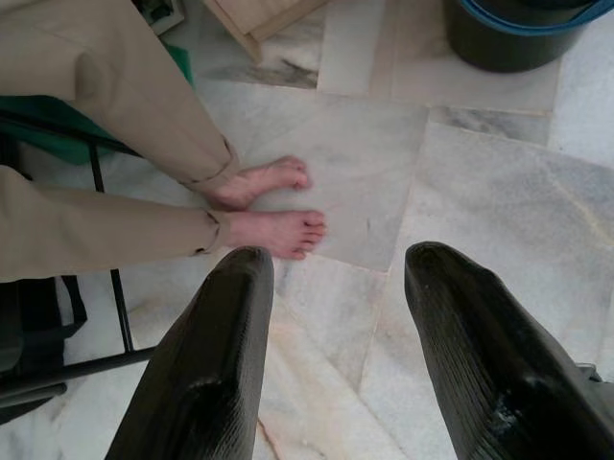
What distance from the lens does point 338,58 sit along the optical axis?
77.1 cm

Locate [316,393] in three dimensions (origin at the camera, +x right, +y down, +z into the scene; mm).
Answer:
(8, 299, 696)

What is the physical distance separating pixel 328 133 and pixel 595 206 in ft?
1.51

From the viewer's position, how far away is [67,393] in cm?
89.1

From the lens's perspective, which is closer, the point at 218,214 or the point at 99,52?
the point at 99,52

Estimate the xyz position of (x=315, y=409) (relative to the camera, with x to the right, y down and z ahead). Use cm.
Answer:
(0.7, 32.7, 69.3)

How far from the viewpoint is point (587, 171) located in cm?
60.6

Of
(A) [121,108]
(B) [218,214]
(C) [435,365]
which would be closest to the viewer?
(C) [435,365]

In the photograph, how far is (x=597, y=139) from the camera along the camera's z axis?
608 millimetres

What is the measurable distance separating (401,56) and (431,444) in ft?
2.24

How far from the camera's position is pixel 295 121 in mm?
784

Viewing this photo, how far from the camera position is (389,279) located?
0.68 m

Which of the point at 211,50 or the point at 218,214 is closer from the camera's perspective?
the point at 218,214

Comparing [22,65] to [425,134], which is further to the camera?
[425,134]

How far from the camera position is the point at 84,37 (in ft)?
1.24

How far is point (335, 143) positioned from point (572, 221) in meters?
0.42

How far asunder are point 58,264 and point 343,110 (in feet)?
1.79

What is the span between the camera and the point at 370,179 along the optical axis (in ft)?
2.36

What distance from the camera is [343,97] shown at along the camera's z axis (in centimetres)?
75.7

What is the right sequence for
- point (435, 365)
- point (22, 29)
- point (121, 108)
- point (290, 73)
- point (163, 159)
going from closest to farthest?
point (435, 365), point (22, 29), point (121, 108), point (163, 159), point (290, 73)

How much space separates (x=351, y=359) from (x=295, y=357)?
0.10m

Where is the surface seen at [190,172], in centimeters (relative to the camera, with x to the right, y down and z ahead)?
(-19.0, -8.7, 61.1)

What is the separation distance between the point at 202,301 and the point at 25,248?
16.63 inches
